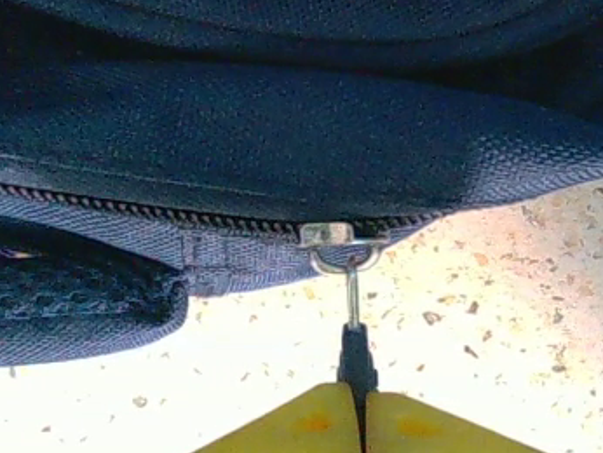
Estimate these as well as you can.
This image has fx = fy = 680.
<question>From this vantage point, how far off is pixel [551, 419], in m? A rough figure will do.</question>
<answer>~0.16 m</answer>
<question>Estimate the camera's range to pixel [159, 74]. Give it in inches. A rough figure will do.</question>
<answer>~4 in</answer>
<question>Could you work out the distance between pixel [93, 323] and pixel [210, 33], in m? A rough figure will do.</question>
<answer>~0.05 m</answer>
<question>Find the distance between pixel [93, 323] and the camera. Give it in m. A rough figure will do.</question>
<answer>~0.12 m</answer>
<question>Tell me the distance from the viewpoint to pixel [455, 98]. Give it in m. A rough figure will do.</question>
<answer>~0.10 m</answer>
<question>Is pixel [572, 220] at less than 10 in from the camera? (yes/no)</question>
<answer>yes</answer>
